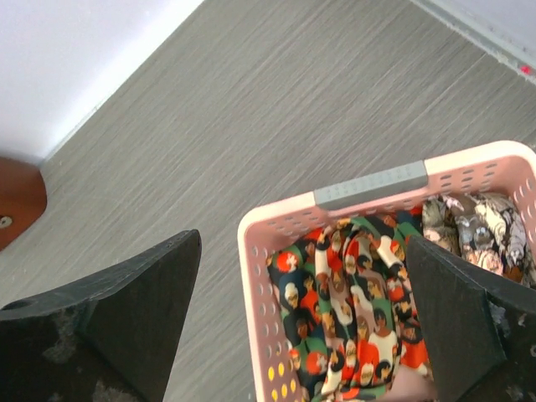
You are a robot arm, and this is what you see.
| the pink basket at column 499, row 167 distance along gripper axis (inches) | 4 |
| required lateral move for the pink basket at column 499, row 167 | right |
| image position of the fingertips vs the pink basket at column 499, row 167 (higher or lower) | lower |
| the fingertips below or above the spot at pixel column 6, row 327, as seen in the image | above |
